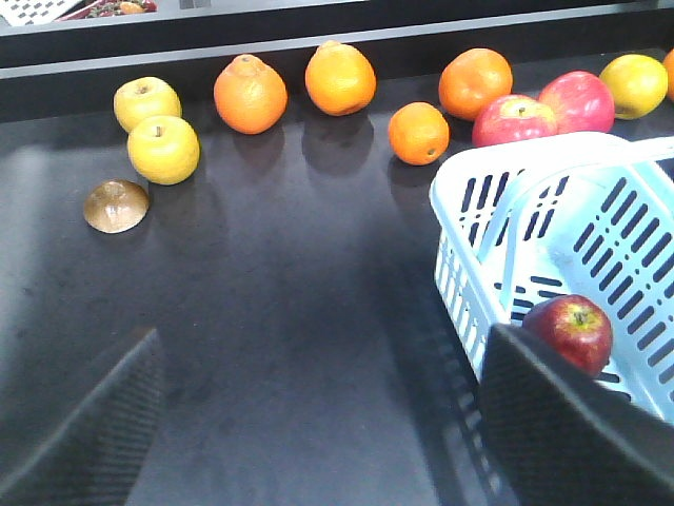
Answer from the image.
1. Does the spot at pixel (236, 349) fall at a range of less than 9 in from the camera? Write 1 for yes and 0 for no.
0
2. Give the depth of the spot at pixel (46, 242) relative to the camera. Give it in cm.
58.2 cm
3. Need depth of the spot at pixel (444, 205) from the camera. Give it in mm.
418 mm
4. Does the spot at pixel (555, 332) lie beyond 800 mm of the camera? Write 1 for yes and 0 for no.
0
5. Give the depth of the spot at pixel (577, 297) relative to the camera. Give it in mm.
449 mm
